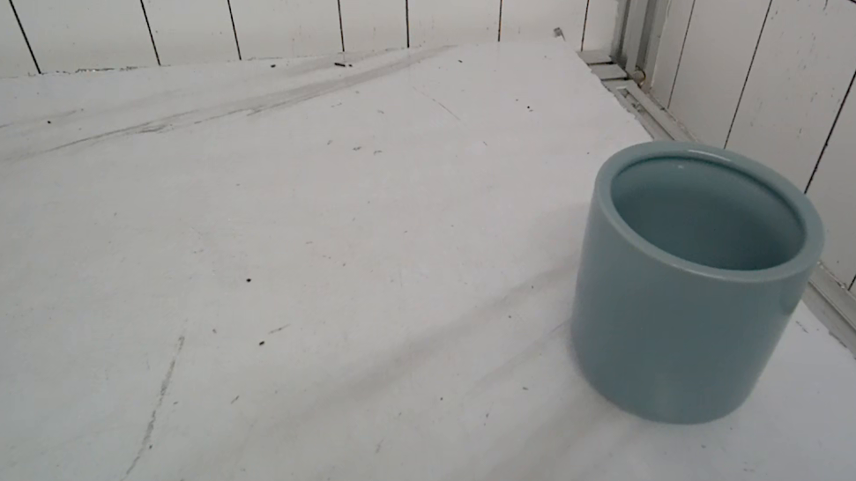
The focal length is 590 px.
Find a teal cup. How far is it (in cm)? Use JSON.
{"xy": [695, 291], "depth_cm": 18.4}
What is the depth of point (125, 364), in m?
0.232
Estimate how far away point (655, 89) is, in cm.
53.0
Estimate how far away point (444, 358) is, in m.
0.245
